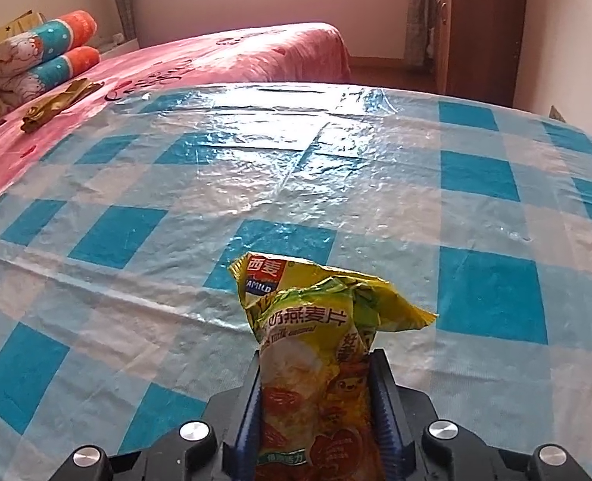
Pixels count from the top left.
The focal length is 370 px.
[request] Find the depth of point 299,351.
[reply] 10.6 centimeters.
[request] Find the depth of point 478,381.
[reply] 12.8 centimeters.
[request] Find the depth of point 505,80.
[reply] 126.7 centimeters.
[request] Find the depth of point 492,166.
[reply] 24.5 centimeters.
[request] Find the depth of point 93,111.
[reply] 86.2 centimeters.
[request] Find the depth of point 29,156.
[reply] 73.8 centimeters.
